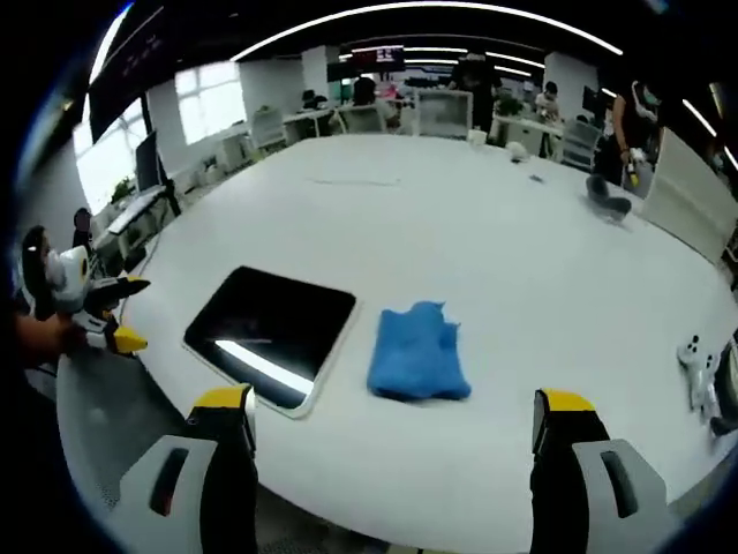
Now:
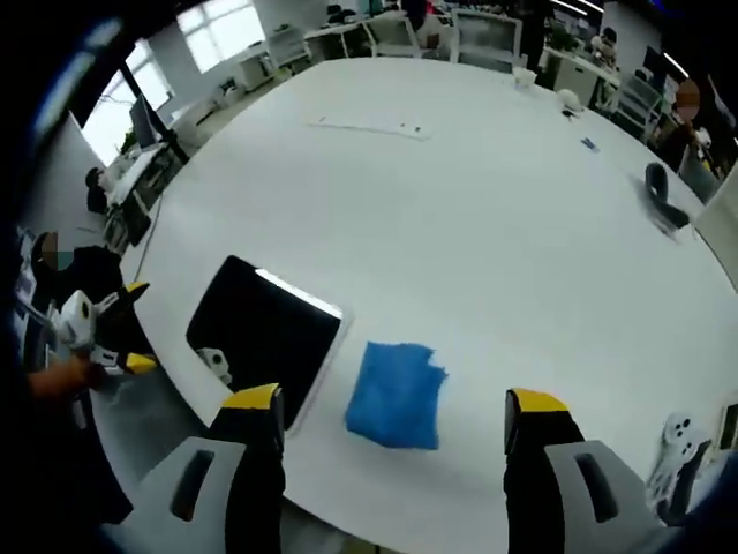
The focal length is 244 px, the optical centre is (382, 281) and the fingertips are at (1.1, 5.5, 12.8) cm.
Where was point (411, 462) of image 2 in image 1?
[442, 415]
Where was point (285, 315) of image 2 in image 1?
[299, 303]
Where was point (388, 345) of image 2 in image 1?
[401, 313]
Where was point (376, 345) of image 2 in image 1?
[391, 312]
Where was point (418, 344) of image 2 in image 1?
[427, 301]
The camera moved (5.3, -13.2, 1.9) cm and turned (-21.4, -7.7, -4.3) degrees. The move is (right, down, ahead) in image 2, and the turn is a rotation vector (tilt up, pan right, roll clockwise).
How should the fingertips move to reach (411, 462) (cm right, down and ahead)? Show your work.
Same point in image 1: (442, 415)
Lens distortion: too large to triangulate
Depth ~ 19.7 cm
Right of the camera ~ 2.9 cm
Down from the camera ~ 18.3 cm
From the fingertips = (right, down, depth) - fingertips = (2.9, 18.3, 19.7) - (1.1, 5.5, 12.8) = (1.8, 12.8, 6.9) cm
Would the fingertips close on that exact spot? no
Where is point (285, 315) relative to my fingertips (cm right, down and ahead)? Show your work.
Same point in image 1: (299, 303)
Lens distortion: small
Without the rotation = (299, 303) rotated by (21.4, 7.7, 4.3) degrees = (334, 205)
Shift in y = 205 - 315 = -110 px
Pixels from centre = 205 - 281 = -76 px
Depth = (focal length * move down - pixels from centre * move ahead) / shift = (244 * (-13.2) - (-76) * 1.9) / (-110) = (-3220.8 - (-144.4)) / (-110) = -3076.4 / (-110) = 28.0 cm
Right of the camera ~ -11.9 cm
Down from the camera ~ 4.1 cm
From the fingertips = (right, down, depth) - fingertips = (-11.9, 4.1, 28.0) - (1.1, 5.5, 12.8) = (-13.0, -1.4, 15.2) cm
Would the fingertips close on that exact spot? no
